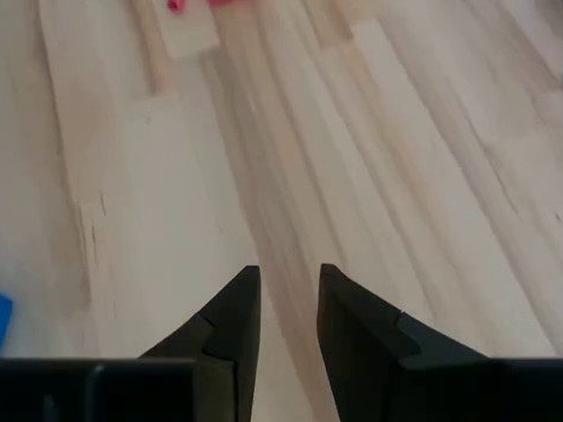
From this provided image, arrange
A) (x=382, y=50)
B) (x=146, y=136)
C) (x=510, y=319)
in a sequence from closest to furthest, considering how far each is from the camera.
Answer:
(x=510, y=319) < (x=146, y=136) < (x=382, y=50)

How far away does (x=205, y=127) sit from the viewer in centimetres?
27.1

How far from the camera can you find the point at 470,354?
6.4 cm

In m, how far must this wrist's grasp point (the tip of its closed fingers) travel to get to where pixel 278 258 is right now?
0.133

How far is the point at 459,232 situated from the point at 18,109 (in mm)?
329

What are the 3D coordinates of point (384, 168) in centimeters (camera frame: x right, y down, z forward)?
(6.8, -2.8, 26.1)

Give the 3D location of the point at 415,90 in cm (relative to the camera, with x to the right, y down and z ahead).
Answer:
(9.5, -8.6, 27.9)

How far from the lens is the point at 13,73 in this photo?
28.8cm

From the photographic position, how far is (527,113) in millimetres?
273

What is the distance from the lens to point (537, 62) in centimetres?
28.5

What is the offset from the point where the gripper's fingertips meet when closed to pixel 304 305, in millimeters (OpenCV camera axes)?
(11, 38, 124)

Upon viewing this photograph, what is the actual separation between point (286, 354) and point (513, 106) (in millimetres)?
228

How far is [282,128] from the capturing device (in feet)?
0.888

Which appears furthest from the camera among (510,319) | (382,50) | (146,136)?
(382,50)

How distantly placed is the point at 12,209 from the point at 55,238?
0.042 metres

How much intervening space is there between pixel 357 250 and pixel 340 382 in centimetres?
16.3

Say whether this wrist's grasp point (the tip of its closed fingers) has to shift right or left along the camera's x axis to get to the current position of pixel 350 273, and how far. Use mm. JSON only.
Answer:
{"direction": "right", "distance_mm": 40}

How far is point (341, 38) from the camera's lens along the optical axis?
0.294 m

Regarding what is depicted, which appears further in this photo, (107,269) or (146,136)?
(146,136)

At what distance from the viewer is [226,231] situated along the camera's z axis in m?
0.248

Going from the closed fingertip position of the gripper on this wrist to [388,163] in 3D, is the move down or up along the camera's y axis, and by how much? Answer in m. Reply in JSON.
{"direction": "up", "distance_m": 0.051}

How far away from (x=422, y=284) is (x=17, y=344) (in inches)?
10.06

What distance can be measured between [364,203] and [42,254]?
217 mm

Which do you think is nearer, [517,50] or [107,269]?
[107,269]

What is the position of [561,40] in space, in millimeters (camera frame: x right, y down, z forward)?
(202, -124, 291)

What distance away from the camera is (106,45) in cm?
29.5

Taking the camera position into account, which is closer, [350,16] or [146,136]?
[146,136]
